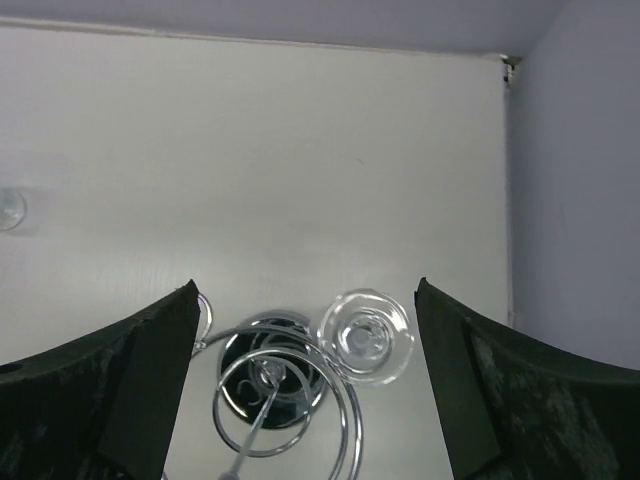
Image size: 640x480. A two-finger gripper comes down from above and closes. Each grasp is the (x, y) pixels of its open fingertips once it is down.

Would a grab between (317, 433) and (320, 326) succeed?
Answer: No

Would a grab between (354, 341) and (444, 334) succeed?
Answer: No

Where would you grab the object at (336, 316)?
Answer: [[335, 384], [389, 287]]

